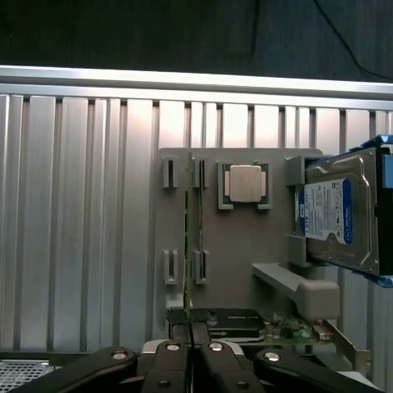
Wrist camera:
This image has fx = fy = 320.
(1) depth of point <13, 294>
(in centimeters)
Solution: approximately 37 cm
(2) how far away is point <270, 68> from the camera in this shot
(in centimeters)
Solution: approximately 133 cm
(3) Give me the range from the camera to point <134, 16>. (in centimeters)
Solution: approximately 127 cm
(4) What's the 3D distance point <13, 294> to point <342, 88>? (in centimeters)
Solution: approximately 48 cm
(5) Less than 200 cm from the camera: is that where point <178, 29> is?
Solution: yes
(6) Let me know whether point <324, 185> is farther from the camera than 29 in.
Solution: no
